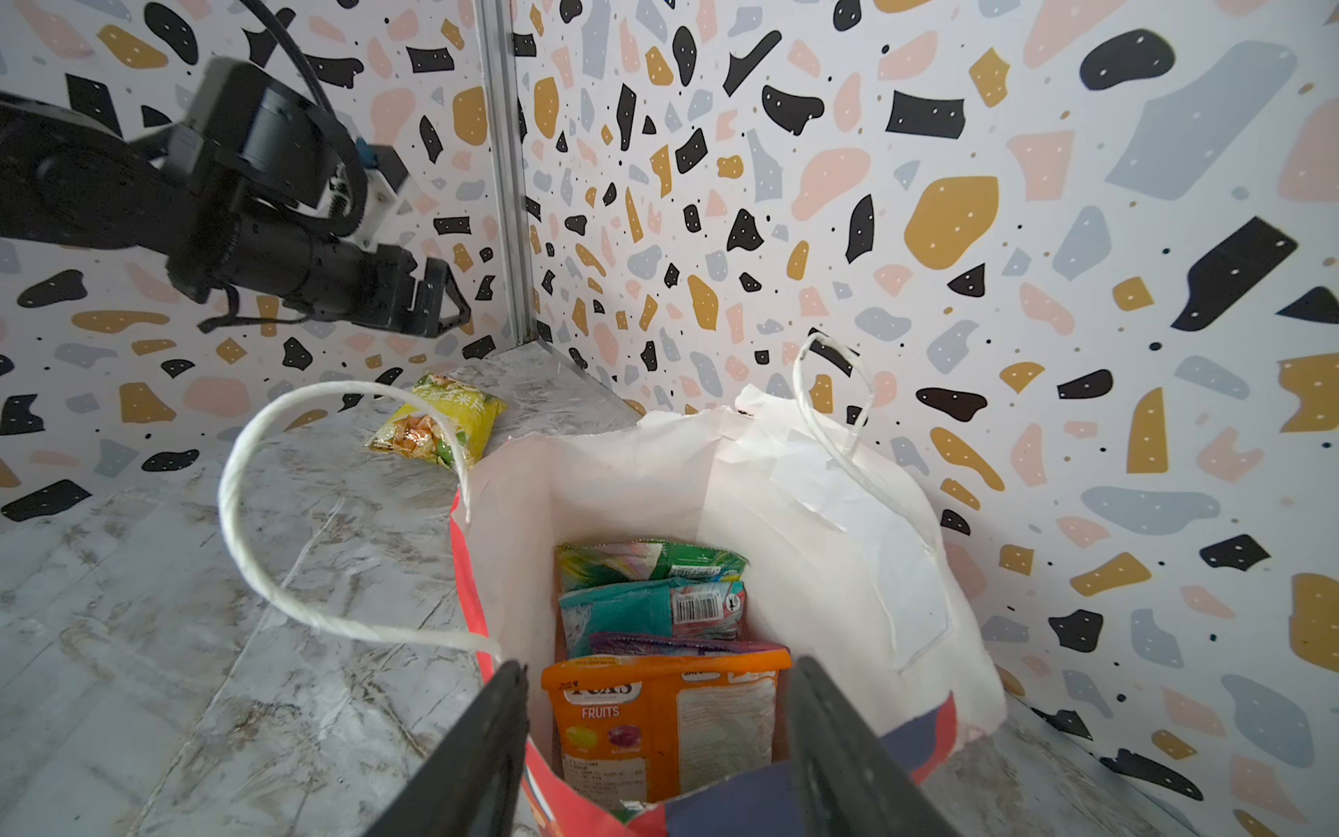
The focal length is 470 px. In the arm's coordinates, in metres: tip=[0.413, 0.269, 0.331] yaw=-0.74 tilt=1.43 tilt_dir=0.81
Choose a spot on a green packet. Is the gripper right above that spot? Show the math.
Green packet: pixel (653, 561)
Where the gripper would land: (642, 795)
Offset right in the picture: about 0.010 m
Offset up in the picture: about 0.169 m
Picture right, in the arm's axes = (cos(yaw), sin(yaw)) = (cos(-0.74), sin(-0.74)) = (0.738, -0.674)
Picture up, in the arm's axes = (-sin(yaw), cos(yaw)) = (0.674, 0.738)
Move = offset right * picture right + offset up * picture up = 0.010 * (0.738, -0.674) + 0.169 * (0.674, 0.738) = (0.121, 0.118) m
Target = tip + move = (0.413, 0.269) + (0.121, 0.118) = (0.534, 0.387) m
Length of the move = sqrt(0.121^2 + 0.118^2) = 0.169 m
Lined up (within 0.02 m)? 0.169 >= 0.02, so no
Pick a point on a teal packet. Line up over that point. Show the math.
Teal packet: pixel (629, 608)
Where the gripper would land: (642, 795)
Offset right in the picture: about -0.004 m
Offset up in the picture: about 0.147 m
Picture right, in the arm's axes = (cos(yaw), sin(yaw)) = (cos(-0.74), sin(-0.74)) = (0.738, -0.674)
Picture up, in the arm's axes = (-sin(yaw), cos(yaw)) = (0.674, 0.738)
Move = offset right * picture right + offset up * picture up = -0.004 * (0.738, -0.674) + 0.147 * (0.674, 0.738) = (0.096, 0.111) m
Target = tip + move = (0.413, 0.269) + (0.096, 0.111) = (0.509, 0.380) m
Length of the move = sqrt(0.096^2 + 0.111^2) = 0.147 m
Lined up before the move (within 0.02 m)? 0.147 >= 0.02, so no
